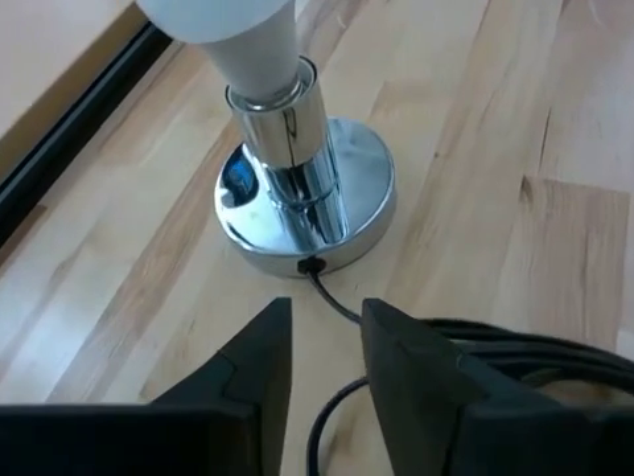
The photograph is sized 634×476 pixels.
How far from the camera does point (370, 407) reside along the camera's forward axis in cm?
17.7

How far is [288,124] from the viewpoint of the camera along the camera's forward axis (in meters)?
0.174

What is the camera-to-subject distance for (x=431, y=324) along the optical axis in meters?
0.189

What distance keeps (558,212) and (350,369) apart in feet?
0.411

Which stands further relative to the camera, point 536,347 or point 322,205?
point 322,205

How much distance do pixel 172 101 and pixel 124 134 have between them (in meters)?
0.043

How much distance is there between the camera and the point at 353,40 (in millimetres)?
315

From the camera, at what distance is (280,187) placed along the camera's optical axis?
0.661ft

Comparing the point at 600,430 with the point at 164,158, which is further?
the point at 164,158

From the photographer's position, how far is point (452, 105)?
0.263 metres

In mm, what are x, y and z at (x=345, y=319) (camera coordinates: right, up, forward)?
(13, -38, 200)

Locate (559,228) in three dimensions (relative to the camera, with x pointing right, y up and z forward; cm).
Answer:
(11.4, 0.5, 20.8)

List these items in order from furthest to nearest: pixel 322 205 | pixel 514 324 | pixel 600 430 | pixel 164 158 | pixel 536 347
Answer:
pixel 164 158 > pixel 322 205 > pixel 514 324 > pixel 536 347 > pixel 600 430

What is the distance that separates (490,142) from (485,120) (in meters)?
0.017

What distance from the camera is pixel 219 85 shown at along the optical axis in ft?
1.034

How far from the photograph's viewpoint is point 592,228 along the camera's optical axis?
20.5 centimetres

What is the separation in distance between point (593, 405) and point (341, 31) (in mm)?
283

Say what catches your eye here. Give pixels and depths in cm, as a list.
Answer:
- socket (305, 198): 20.6 cm
